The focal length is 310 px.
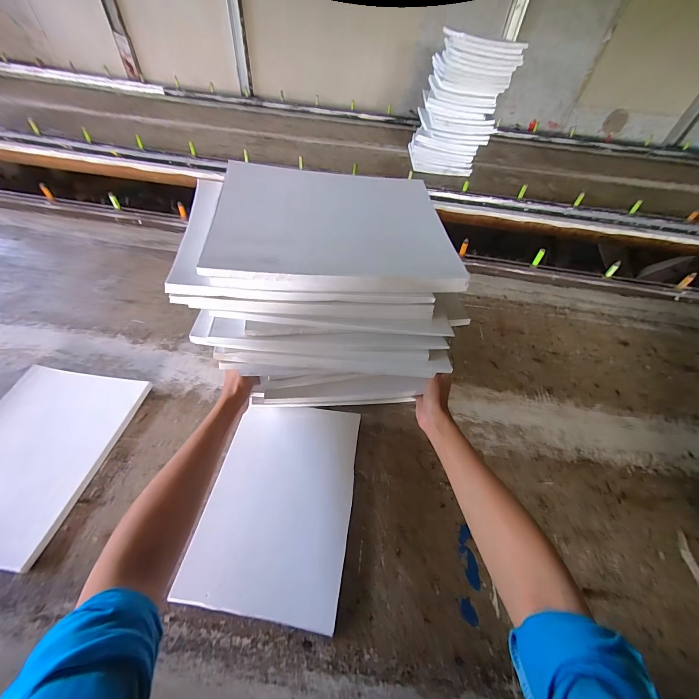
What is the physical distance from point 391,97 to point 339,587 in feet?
7.425

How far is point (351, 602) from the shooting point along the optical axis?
0.383 metres

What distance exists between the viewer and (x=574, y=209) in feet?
3.420

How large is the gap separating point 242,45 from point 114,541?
2418 mm

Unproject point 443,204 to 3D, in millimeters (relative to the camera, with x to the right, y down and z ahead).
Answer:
(322, -497, 1068)

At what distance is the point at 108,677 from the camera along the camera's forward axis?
0.190 metres

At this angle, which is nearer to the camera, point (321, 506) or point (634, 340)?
point (321, 506)

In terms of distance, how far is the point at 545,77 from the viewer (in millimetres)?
1664

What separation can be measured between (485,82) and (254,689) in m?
1.510

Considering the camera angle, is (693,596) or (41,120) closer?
(693,596)

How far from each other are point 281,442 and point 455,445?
0.261m

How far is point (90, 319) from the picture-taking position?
64.1cm

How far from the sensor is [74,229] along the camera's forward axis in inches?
34.34

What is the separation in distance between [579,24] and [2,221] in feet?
8.116

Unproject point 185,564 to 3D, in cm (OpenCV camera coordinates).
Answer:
(-20.2, 26.5, 38.3)

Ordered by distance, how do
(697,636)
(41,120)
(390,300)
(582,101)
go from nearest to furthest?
1. (390,300)
2. (697,636)
3. (41,120)
4. (582,101)

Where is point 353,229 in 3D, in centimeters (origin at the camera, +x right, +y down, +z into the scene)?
(0.5, -14.9, 38.6)

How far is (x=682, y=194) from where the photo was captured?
1.303m

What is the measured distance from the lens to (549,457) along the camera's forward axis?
0.518 m

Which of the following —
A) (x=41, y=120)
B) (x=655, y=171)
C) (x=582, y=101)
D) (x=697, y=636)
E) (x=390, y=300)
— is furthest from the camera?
(x=582, y=101)

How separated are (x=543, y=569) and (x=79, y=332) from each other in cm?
82.5

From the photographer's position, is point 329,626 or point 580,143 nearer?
point 329,626

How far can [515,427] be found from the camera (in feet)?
1.801
